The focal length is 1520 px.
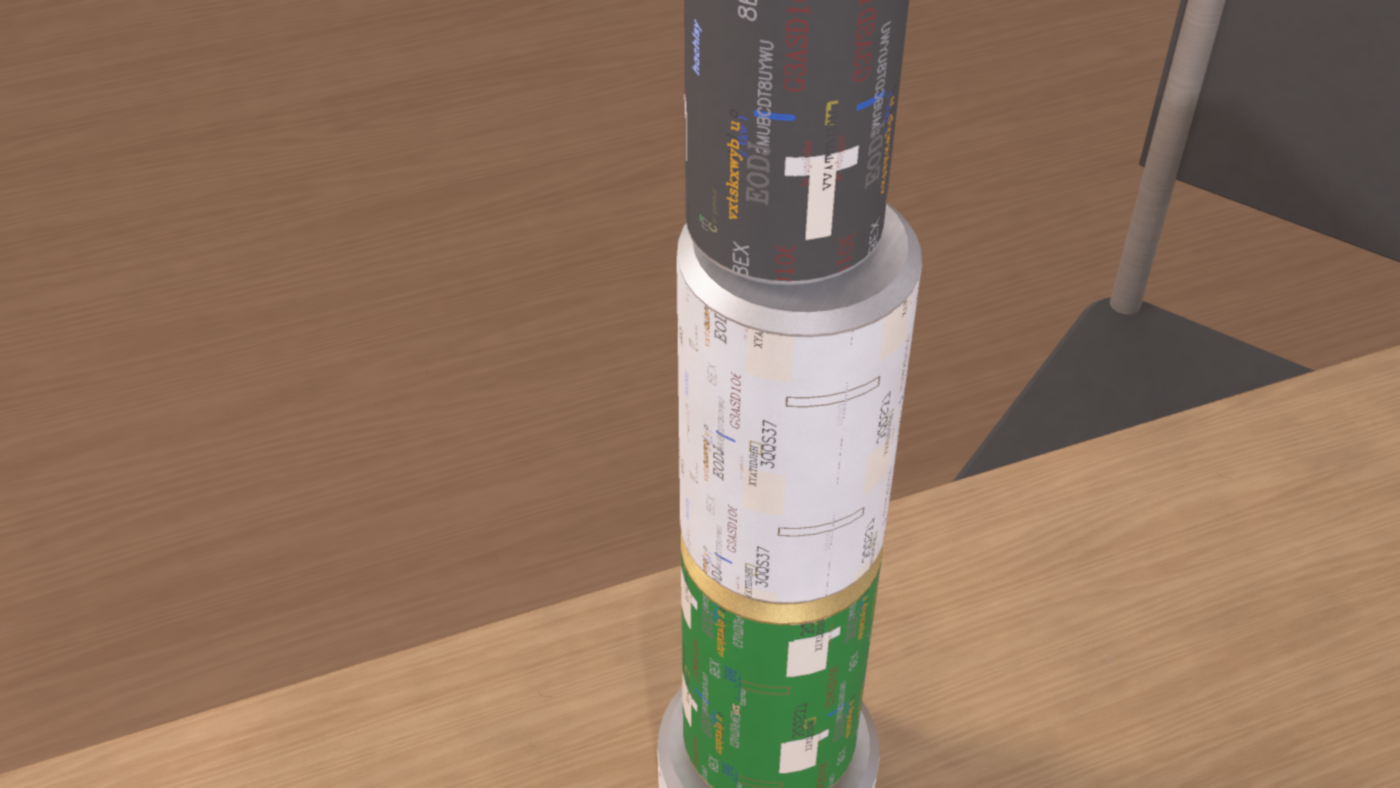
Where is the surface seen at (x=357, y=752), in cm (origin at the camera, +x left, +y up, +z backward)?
(13.9, -14.5, -61.6)

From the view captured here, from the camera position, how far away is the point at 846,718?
21.00 inches

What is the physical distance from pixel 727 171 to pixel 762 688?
0.656 feet

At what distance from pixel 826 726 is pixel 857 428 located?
0.489ft

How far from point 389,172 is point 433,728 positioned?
1.784 meters

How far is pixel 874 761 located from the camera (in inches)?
22.70

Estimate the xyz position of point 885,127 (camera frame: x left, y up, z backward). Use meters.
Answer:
(-0.045, 0.065, -0.370)

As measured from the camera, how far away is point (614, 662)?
64.7 cm

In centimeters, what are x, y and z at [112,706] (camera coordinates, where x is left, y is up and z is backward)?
(63.5, -33.8, -164.2)

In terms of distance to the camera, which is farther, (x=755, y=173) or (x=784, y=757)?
(x=784, y=757)

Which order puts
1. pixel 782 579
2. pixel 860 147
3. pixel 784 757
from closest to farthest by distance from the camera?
pixel 860 147 → pixel 782 579 → pixel 784 757

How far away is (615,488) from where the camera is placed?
6.109 ft

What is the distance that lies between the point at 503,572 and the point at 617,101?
955 mm

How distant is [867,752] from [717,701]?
0.287ft

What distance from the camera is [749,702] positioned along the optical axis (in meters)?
0.509

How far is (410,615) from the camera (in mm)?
1728

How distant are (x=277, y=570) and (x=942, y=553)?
1247 mm

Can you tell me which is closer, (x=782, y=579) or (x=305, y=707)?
(x=782, y=579)

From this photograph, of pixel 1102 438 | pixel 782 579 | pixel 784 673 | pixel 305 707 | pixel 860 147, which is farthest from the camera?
pixel 1102 438

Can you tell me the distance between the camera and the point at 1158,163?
4.214 ft

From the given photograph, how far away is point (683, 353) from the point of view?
42.5cm

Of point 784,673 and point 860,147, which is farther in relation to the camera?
point 784,673

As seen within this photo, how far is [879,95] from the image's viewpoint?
0.359m
